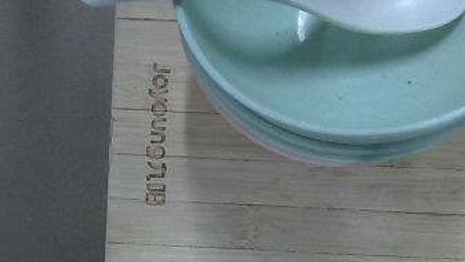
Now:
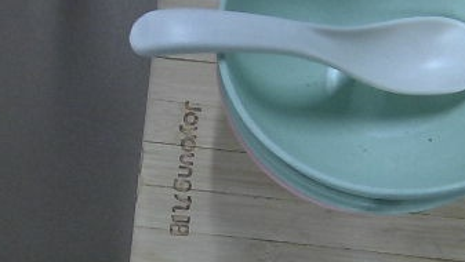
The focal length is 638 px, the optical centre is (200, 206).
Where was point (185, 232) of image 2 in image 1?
[161, 201]
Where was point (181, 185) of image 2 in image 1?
[154, 152]
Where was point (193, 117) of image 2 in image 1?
[163, 80]
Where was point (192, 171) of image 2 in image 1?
[165, 137]
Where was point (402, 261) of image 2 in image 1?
[390, 218]
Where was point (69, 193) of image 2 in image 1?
[39, 169]
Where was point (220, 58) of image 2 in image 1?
[176, 4]
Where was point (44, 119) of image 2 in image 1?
[8, 92]
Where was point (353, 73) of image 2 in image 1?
[323, 14]
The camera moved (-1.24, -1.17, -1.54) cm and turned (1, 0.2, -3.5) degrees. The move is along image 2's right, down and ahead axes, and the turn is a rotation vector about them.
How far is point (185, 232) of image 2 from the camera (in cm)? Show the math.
Same point in image 1: (161, 201)
Lens distortion: small
With the camera's turn undone = (161, 201) rotated by (-1, -0.2, 3.5) degrees = (159, 210)
Parallax in x = 159 - 185 = -26 px
Pixels from centre = 159 - 200 = -41 px
Depth = (focal length · move right - pixels from centre · move ahead) / parallax = (638 · (-1.24) - (-41) · (-1.54)) / (-26) = (-791.12 - 63.14) / (-26) = -854.26 / (-26) = 32.9 cm
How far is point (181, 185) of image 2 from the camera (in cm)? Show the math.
Same point in image 1: (154, 152)
Lens distortion: small
With the camera's turn undone = (154, 152) rotated by (-1, -0.2, 3.5) degrees = (155, 160)
Parallax in x = 155 - 181 = -26 px
Pixels from centre = 155 - 200 = -45 px
Depth = (focal length · move right - pixels from centre · move ahead) / parallax = (638 · (-1.24) - (-45) · (-1.54)) / (-26) = (-791.12 - 69.3) / (-26) = -860.42 / (-26) = 33.1 cm
